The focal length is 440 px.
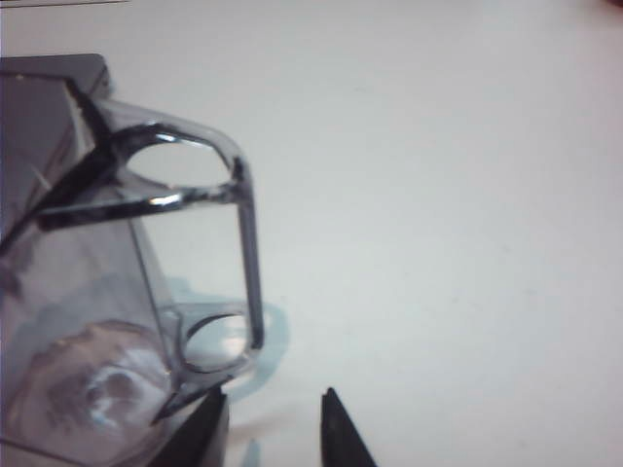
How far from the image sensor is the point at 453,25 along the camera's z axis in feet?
1.208

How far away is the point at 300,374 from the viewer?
0.161 m

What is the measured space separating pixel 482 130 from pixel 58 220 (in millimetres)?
243

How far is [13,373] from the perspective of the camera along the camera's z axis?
163 mm

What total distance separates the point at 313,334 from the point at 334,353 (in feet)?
0.037

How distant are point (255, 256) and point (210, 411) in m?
0.116

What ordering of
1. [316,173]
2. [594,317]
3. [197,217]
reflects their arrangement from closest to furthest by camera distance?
[594,317]
[197,217]
[316,173]

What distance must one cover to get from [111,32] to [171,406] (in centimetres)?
33.7

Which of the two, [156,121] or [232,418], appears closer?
[232,418]

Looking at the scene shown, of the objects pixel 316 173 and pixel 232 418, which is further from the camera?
pixel 316 173

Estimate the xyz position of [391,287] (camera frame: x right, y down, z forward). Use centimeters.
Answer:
(3.2, 2.3, 18.7)

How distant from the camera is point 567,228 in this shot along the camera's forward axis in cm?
20.9

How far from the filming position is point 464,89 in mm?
298

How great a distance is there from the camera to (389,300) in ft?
0.599

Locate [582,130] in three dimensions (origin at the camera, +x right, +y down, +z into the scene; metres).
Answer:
(0.157, -0.060, 0.262)

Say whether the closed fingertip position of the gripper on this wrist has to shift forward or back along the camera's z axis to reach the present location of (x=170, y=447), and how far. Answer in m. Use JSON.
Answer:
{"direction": "back", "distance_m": 0.018}

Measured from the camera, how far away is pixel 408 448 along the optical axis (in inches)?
5.64

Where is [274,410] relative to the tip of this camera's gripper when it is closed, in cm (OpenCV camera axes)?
(-0.6, 2.4, 5.7)

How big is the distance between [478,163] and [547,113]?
7.3 cm

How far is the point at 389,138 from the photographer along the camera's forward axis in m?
0.260

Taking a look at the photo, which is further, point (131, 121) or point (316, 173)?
point (131, 121)

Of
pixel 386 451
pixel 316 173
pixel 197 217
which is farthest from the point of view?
pixel 316 173

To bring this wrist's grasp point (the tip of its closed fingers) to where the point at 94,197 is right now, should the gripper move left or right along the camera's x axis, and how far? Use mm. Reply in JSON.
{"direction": "left", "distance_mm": 32}

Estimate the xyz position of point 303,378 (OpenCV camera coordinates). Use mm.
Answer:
(-5, 53, 160)

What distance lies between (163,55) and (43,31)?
12.6 centimetres

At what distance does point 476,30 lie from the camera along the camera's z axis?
14.17 inches

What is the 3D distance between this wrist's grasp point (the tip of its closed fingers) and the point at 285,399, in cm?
6.3
